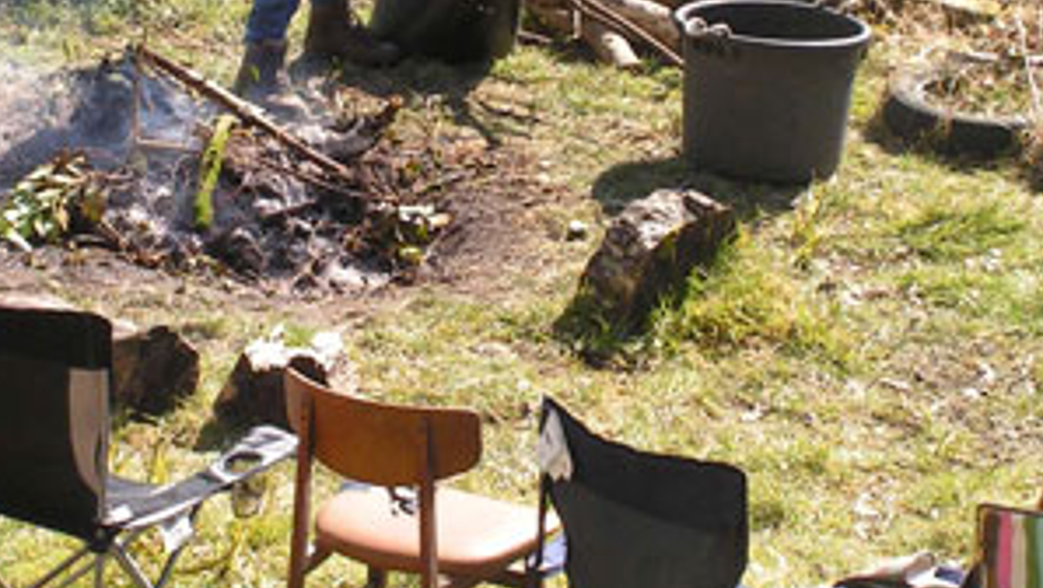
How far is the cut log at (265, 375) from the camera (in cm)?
625.0
